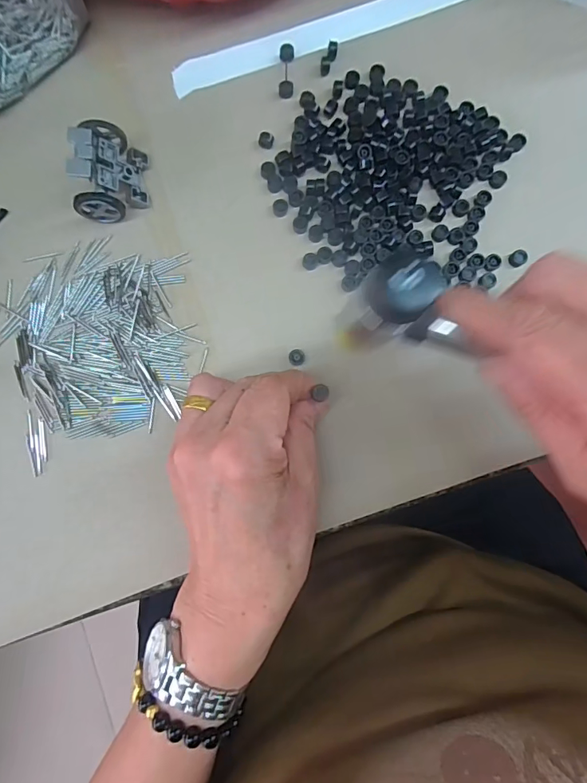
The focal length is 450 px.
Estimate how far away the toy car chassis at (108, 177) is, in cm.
25.9
